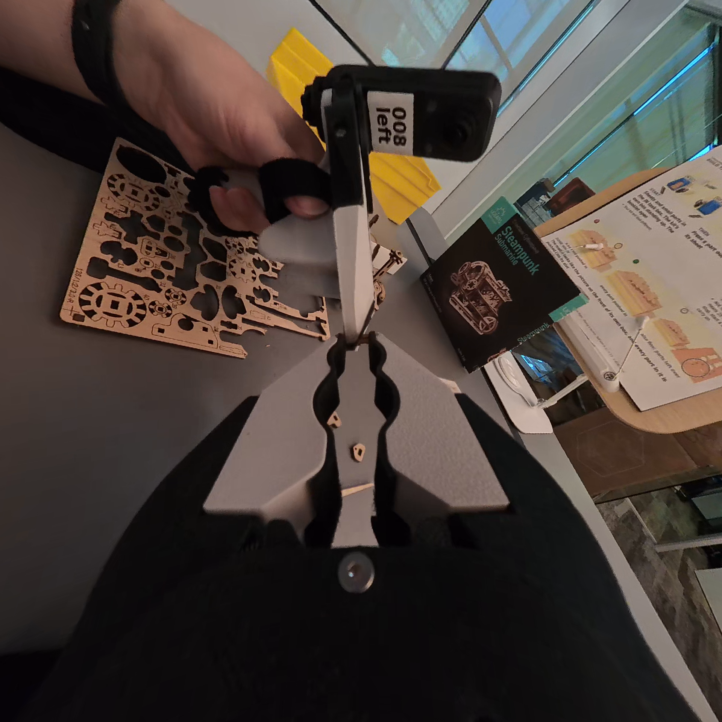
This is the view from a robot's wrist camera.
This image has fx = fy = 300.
From where the picture was taken, the point at [224, 220] is about 19.9 centimeters away.
Comparing the point at [213, 446] and the point at [488, 21], the more distant object is the point at [488, 21].
The depth at the point at [549, 295] is 37.6 centimeters.
